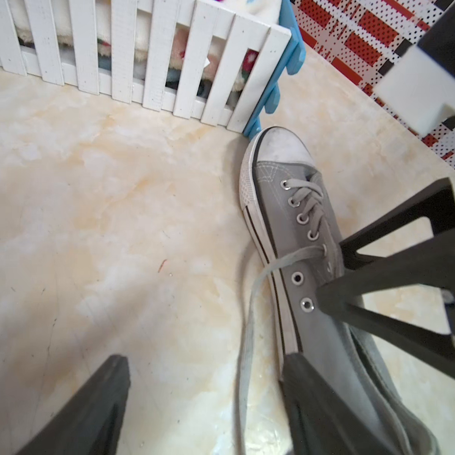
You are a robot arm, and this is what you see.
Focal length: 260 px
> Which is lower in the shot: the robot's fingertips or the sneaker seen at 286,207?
the robot's fingertips
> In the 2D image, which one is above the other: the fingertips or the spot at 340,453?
the fingertips
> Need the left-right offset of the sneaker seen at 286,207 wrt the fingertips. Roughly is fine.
right 7 centimeters
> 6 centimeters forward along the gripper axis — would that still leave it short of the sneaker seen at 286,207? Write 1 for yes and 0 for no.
1
